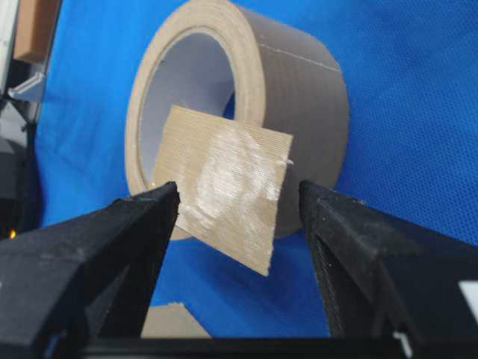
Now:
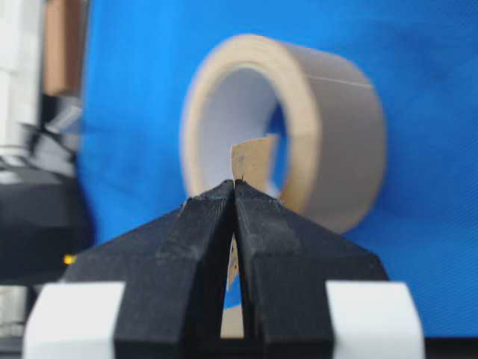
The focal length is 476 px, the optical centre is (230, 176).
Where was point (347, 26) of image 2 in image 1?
[321, 1]
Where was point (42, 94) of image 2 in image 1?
[11, 58]
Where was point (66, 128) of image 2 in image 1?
[29, 95]
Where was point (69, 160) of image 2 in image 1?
[25, 128]
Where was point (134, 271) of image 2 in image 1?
on the gripper
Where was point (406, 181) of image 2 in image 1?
[365, 182]
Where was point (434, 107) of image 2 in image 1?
[404, 99]
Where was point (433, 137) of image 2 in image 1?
[400, 134]
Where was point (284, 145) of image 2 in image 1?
hidden
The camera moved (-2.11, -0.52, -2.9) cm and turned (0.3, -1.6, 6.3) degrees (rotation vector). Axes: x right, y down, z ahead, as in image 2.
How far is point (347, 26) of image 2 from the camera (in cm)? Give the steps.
Match in image 1: (321, 1)
Lens distortion: small
Corrected for the turn = (321, 1) rotated by (-0.3, 1.6, -6.3) degrees = (315, -7)
Disparity in y = -7 − 26 = -33 px
Pixels from centre = -7 − 176 = -183 px
Depth = (focal length × move down − pixels from centre × move ahead) ÷ disparity = (476 × (-0.52) − (-183) × (-2.9)) ÷ (-33) = (-247.52 − 530.7) ÷ (-33) = -778.22 ÷ (-33) = 23.6 cm
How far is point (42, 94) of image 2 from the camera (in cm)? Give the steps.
Match in image 1: (11, 58)
Lens distortion: small
Corrected for the turn = (11, 58) rotated by (-0.3, 1.6, -6.3) degrees = (16, 86)
Disparity in x = 16 − 42 = -26 px
Pixels from centre = 16 − 230 = -214 px
Depth = (focal length × move right − pixels from centre × move ahead) ÷ disparity = (476 × (-2.11) − (-214) × (-2.9)) ÷ (-26) = (-1004.36 − 620.6) ÷ (-26) = -1624.96 ÷ (-26) = 62.5 cm
